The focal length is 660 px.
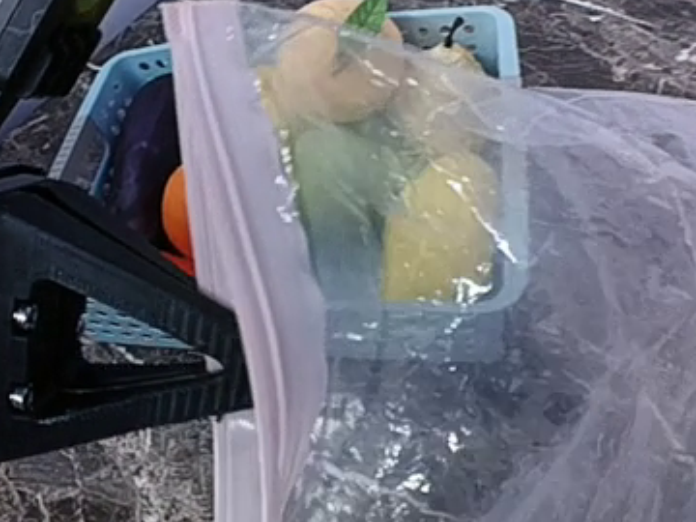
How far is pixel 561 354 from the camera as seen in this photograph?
353 mm

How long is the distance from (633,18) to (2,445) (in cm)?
51.0

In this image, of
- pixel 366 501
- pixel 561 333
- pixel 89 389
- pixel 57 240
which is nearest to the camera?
pixel 57 240

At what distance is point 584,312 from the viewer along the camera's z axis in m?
0.36

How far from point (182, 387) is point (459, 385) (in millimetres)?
228

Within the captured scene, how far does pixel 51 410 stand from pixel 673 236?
35.9 cm

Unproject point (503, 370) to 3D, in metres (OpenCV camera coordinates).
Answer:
(0.086, 0.059, 0.353)

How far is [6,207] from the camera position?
5.09 inches

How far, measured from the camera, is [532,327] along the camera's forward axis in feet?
1.18

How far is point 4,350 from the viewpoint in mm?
135

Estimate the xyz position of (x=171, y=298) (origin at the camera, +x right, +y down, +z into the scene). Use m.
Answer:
(-0.039, 0.008, 0.143)

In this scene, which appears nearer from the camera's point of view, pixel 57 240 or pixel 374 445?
pixel 57 240

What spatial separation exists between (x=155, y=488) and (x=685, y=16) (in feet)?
1.68

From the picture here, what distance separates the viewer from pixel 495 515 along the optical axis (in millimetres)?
318

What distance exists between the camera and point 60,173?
0.40 metres

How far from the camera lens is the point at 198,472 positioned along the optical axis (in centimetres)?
36.0

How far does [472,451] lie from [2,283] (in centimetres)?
26.6

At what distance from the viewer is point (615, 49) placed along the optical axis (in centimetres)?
45.8

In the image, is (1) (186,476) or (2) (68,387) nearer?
(2) (68,387)

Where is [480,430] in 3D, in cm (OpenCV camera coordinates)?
(7.1, 8.9, 34.0)

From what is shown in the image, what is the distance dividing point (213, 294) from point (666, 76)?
0.41 m

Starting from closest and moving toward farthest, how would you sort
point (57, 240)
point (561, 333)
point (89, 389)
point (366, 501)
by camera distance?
point (57, 240), point (89, 389), point (366, 501), point (561, 333)
